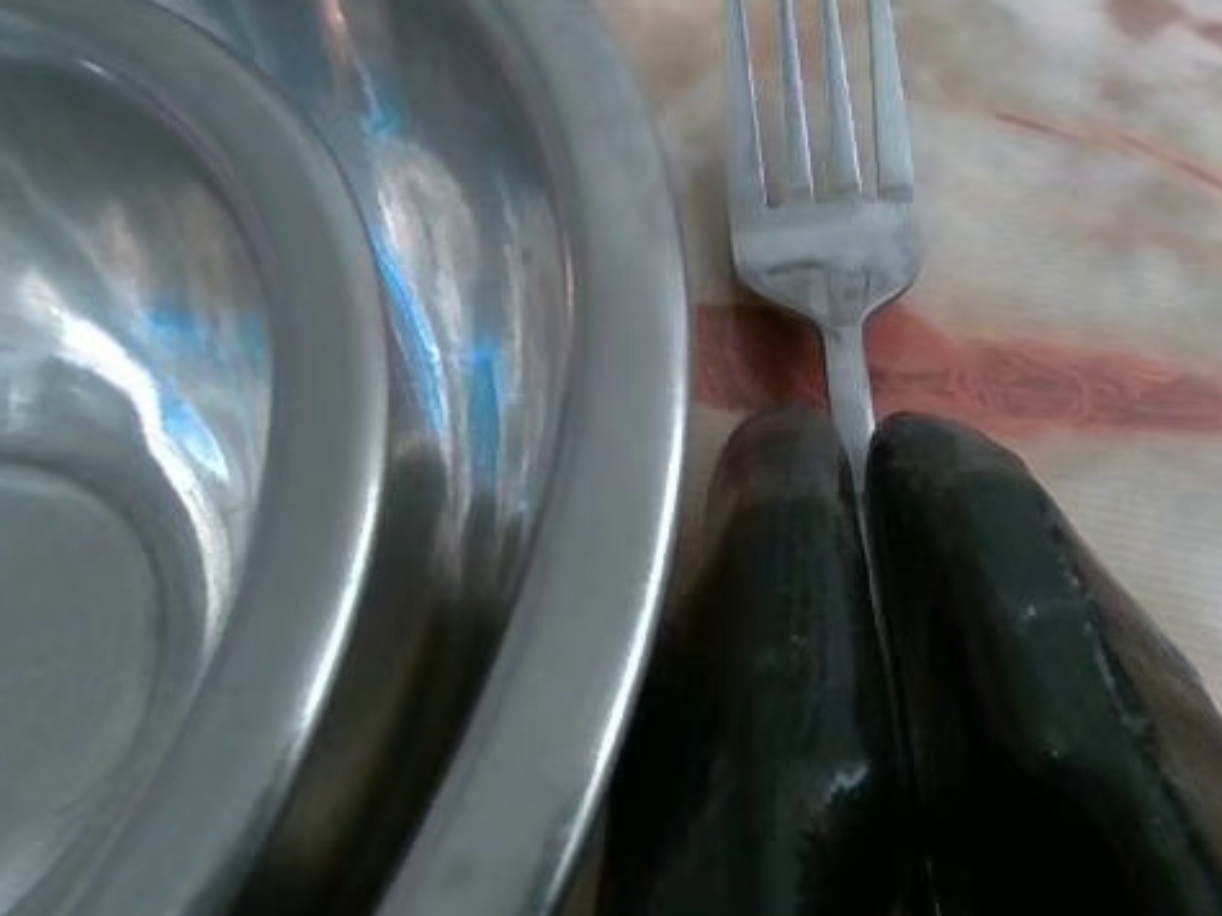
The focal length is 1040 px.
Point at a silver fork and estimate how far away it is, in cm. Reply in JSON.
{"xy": [827, 245], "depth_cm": 13.2}
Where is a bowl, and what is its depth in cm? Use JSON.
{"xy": [425, 39], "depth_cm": 9.5}
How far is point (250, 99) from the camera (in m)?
0.088
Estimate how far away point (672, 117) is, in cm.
15.0
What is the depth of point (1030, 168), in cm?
14.1
